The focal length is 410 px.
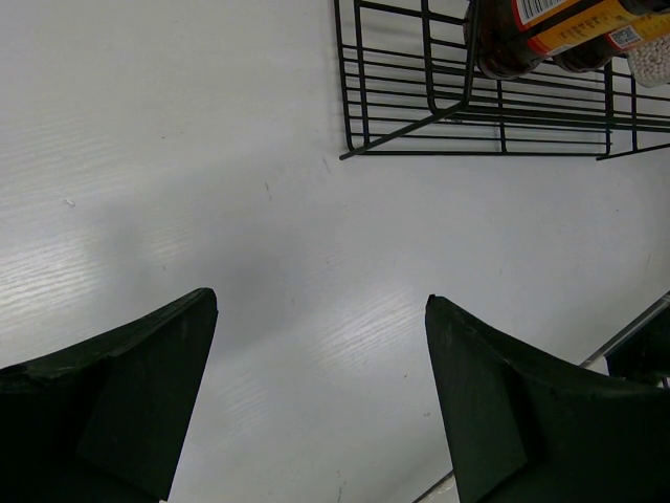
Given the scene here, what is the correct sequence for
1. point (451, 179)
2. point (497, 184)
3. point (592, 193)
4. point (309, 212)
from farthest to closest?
point (592, 193), point (497, 184), point (451, 179), point (309, 212)

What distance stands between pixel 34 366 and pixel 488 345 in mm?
95

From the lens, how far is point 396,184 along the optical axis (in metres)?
0.43

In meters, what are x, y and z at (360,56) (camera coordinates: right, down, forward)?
(0.025, -0.196, 0.403)

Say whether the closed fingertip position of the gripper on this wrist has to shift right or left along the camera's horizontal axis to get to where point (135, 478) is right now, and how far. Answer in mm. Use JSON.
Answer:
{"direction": "left", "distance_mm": 39}

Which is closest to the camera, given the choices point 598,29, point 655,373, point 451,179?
point 598,29

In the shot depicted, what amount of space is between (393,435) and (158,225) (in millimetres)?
319

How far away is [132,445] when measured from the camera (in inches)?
3.56

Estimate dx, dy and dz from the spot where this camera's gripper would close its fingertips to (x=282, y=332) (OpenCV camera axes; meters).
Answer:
(-0.043, 0.055, 0.231)

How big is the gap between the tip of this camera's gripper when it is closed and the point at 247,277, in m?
0.23

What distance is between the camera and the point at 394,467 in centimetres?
44.3

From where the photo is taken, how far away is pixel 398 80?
1.393 feet

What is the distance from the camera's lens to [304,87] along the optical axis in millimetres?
382

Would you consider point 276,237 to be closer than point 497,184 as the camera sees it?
Yes

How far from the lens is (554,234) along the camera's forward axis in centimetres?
55.1

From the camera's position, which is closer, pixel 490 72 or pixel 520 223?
pixel 490 72

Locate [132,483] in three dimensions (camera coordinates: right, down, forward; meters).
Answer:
(-0.045, 0.051, 0.091)

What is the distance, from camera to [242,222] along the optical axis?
1.182ft

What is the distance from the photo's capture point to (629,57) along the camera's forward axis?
38.7 cm

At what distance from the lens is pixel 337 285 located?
405mm

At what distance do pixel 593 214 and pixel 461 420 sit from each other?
59.8cm

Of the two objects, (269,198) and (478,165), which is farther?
(478,165)

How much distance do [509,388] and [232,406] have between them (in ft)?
1.07

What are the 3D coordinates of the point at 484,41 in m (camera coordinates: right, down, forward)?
(0.098, -0.140, 0.268)

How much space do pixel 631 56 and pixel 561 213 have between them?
0.22 metres

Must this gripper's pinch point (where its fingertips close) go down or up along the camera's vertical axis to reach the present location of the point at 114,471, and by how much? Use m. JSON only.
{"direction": "down", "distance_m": 0.028}

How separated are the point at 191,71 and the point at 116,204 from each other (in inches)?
4.91
